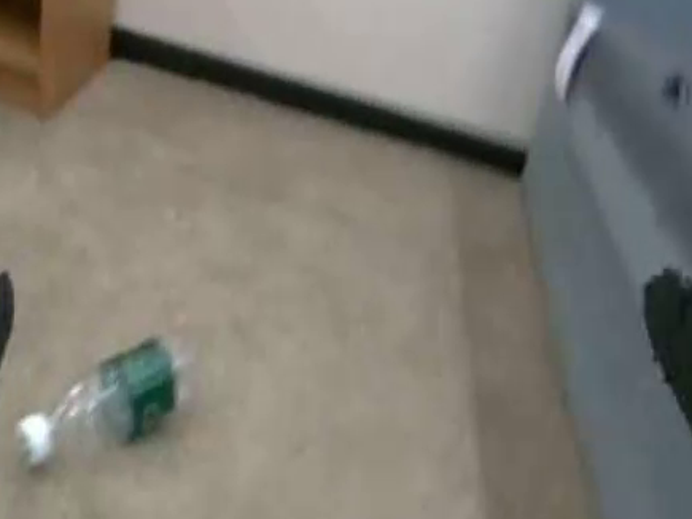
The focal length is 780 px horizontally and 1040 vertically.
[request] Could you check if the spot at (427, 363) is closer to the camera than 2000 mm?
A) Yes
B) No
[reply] A
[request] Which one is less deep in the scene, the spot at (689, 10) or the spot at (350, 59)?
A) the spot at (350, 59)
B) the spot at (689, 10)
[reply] B
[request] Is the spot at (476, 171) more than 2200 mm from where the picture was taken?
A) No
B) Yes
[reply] A
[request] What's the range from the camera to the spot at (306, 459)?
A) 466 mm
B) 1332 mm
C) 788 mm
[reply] C
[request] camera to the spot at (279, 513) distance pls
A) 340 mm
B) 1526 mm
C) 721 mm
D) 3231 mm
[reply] C
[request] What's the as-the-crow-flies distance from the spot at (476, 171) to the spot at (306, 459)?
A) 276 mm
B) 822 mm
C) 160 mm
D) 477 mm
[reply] B
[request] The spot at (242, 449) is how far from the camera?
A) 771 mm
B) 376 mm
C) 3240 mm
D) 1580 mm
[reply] A
